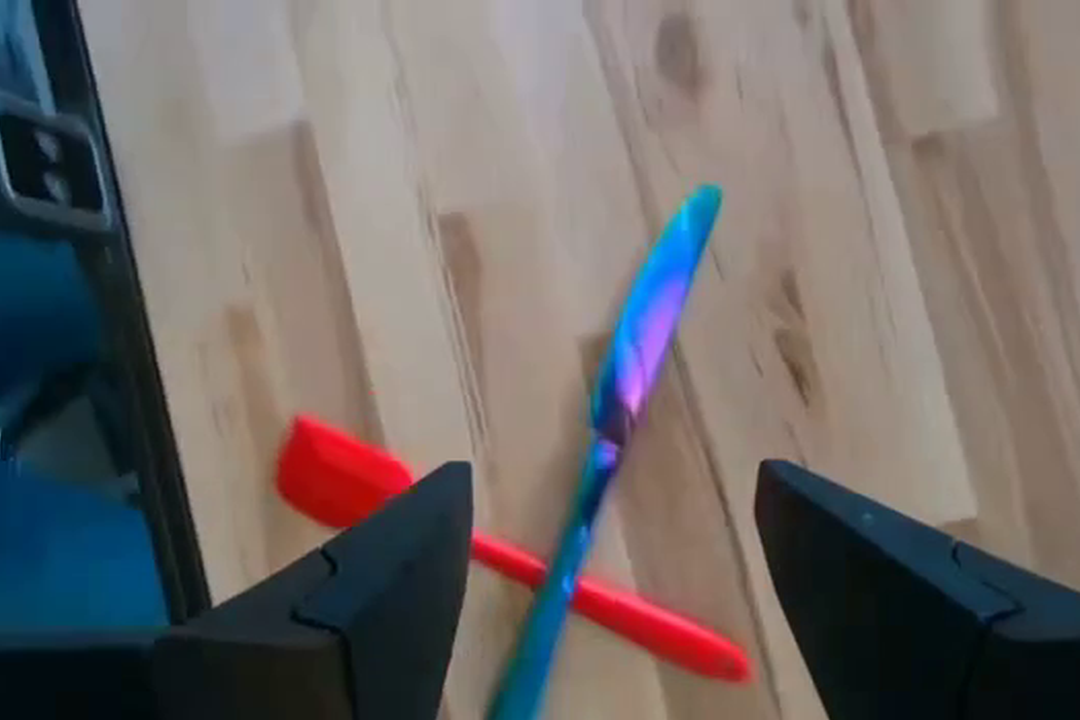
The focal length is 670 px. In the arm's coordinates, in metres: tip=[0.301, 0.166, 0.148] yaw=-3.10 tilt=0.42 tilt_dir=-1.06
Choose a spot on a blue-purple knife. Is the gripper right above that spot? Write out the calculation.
Blue-purple knife: pixel (636, 371)
Going straight down, the gripper lands at: (667, 421)
Gap right in the image: about -0.011 m
Gap up in the image: about 0.020 m
Image right, in the arm's axes = (cos(yaw), sin(yaw)) = (cos(-3.10), sin(-3.10)) = (-0.999, -0.042)
Image up, in the arm's axes = (-sin(yaw), cos(yaw)) = (0.042, -0.999)
Move = gap right * image right + gap up * image up = -0.011 * (-0.999, -0.042) + 0.020 * (0.042, -0.999) = (0.012, -0.020) m
New position = tip + move = (0.301, 0.166) + (0.012, -0.020) = (0.313, 0.146) m
Distance to move = sqrt(0.012^2 + (-0.020)^2) = 0.023 m
Lined up (within 0.02 m)? 0.023 >= 0.02, so no
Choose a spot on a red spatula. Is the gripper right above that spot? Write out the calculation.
Red spatula: pixel (334, 478)
Going straight down, the gripper lands at: (667, 421)
Gap right in the image: about -0.136 m
Gap up in the image: about -0.024 m
Image right, in the arm's axes = (cos(yaw), sin(yaw)) = (cos(-3.10), sin(-3.10)) = (-0.999, -0.042)
Image up, in the arm's axes = (-sin(yaw), cos(yaw)) = (0.042, -0.999)
Move = gap right * image right + gap up * image up = -0.136 * (-0.999, -0.042) + (-0.024) * (0.042, -0.999) = (0.135, 0.030) m
New position = tip + move = (0.301, 0.166) + (0.135, 0.030) = (0.436, 0.196) m
Distance to move = sqrt(0.135^2 + 0.030^2) = 0.138 m
Lined up (within 0.02 m)? 0.138 >= 0.02, so no
